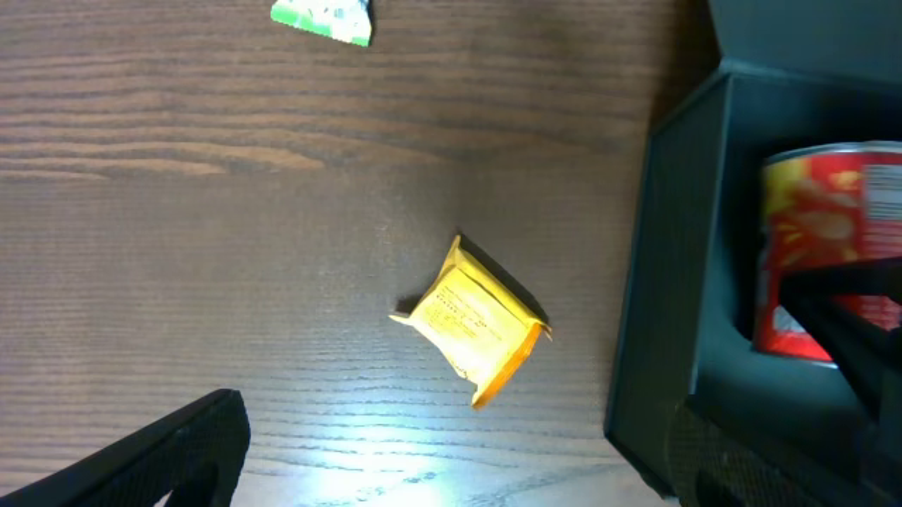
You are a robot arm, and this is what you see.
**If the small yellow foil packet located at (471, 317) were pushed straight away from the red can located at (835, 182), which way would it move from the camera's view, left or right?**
Left.

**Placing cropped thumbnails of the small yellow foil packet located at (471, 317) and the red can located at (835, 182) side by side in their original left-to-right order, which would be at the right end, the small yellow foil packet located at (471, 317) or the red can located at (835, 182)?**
The red can.

